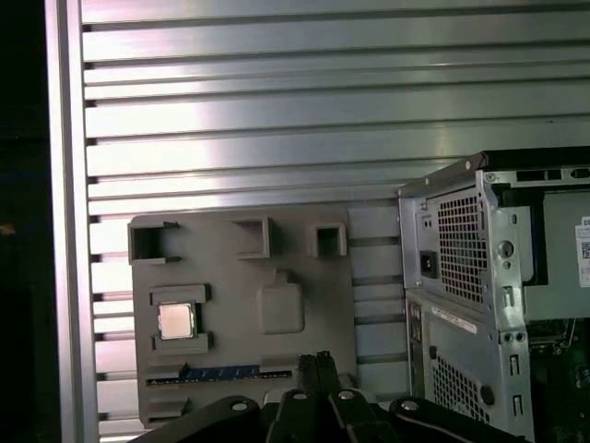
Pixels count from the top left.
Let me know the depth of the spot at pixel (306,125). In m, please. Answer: 0.38 metres
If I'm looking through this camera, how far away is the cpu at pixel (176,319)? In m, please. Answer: 0.35 metres
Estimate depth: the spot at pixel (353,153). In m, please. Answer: 0.38 metres
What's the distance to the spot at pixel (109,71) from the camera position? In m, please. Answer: 0.38 metres
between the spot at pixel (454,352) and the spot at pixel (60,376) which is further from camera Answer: The spot at pixel (60,376)
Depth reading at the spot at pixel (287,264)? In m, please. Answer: 0.37 metres
